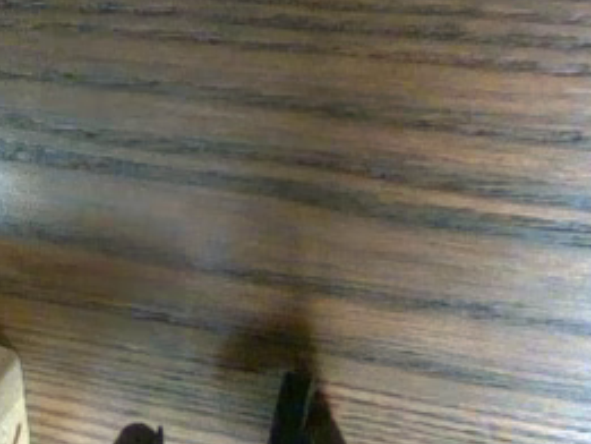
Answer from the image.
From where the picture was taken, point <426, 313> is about 9.1 cm away.
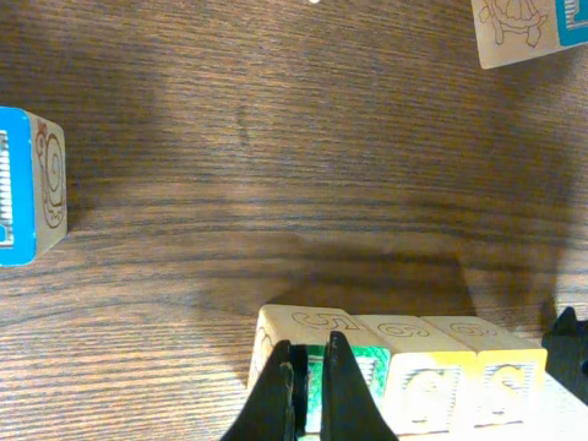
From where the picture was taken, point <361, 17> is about 12.8 cm away.
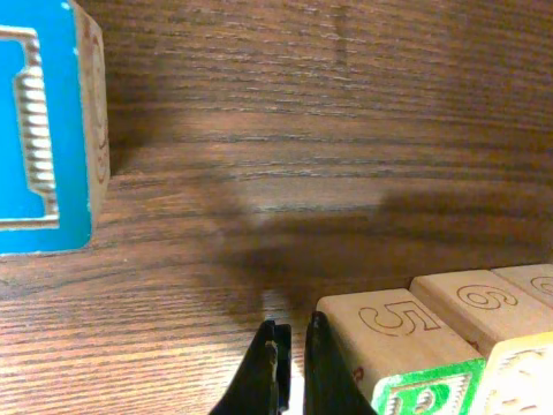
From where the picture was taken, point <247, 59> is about 7.8 cm away.
